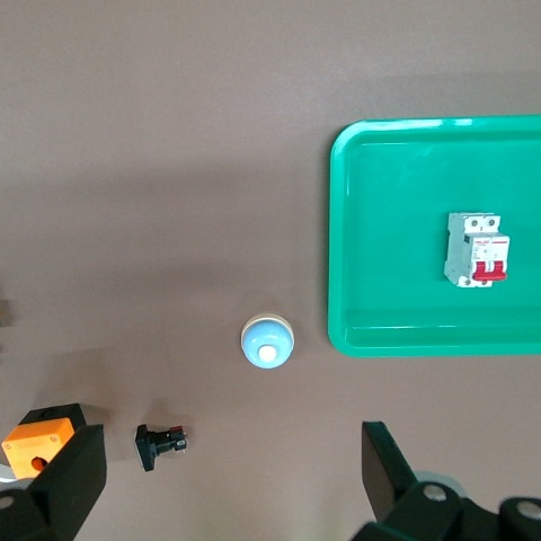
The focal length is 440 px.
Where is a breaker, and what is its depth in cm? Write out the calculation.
Pixel: (478, 248)
Edges: (448, 250), (507, 250)
Size in pixels = 507 - 448 = 59 px
Actual size ≈ 6.1 cm
Depth = focal length · actual size / size in pixels = 440 · 6.1 / 59 = 45.5 cm
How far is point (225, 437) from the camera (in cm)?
58.7
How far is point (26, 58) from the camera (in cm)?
44.9
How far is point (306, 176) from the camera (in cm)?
47.9
